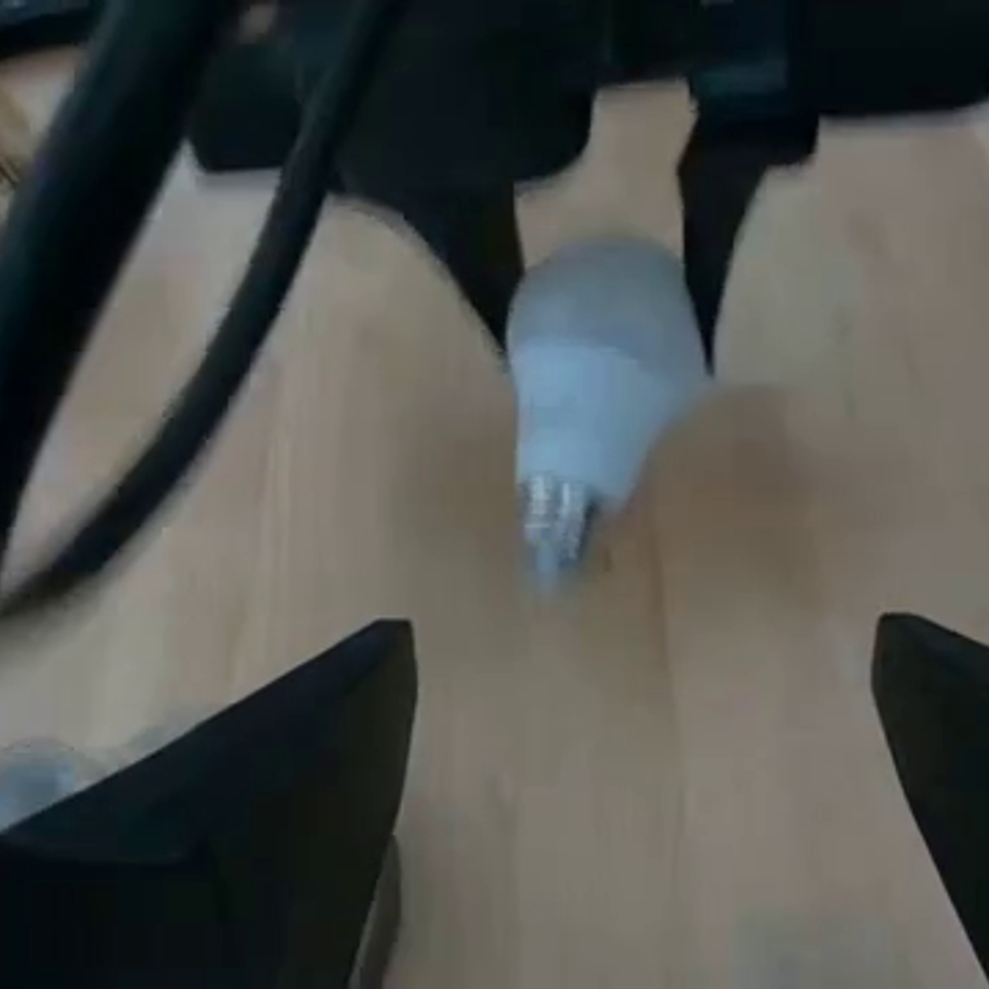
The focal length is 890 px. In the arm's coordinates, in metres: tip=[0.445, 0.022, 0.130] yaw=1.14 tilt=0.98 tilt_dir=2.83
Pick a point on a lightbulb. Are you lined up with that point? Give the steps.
Lightbulb: pixel (608, 372)
Spot straight below the gripper: (701, 890)
Gap right in the image ≈ -0.010 m
Gap up in the image ≈ 0.111 m
Image right, in the arm's axes = (cos(yaw), sin(yaw)) = (cos(1.14), sin(1.14)) = (0.418, 0.909)
Image up, in the arm's axes = (-sin(yaw), cos(yaw)) = (-0.909, 0.418)
Move = gap right * image right + gap up * image up = -0.010 * (0.418, 0.909) + 0.111 * (-0.909, 0.418) = (-0.105, 0.037) m
New position = tip + move = (0.445, 0.022) + (-0.105, 0.037) = (0.340, 0.059) m
Distance to move = sqrt((-0.105)^2 + 0.037^2) = 0.111 m
Lined up (within 0.02 m)? 0.111 >= 0.02, so no
